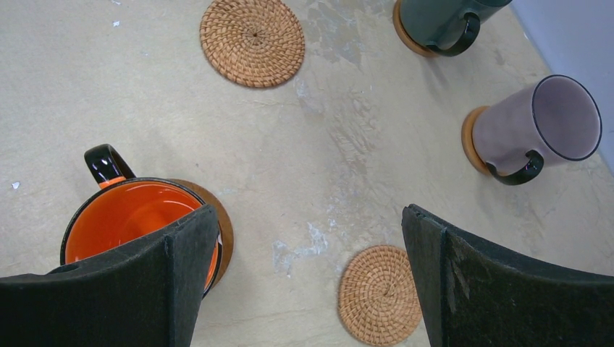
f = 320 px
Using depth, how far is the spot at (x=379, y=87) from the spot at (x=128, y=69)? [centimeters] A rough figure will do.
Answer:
26 centimeters
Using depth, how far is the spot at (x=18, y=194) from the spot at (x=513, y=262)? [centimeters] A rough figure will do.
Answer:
33 centimeters
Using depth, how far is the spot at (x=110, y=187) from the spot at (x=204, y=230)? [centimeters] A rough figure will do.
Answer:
10 centimeters
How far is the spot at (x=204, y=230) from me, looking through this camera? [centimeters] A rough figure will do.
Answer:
13 centimeters
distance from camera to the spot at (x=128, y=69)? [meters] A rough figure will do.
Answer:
0.29 meters
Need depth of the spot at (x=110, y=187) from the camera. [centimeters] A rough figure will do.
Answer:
19 centimeters
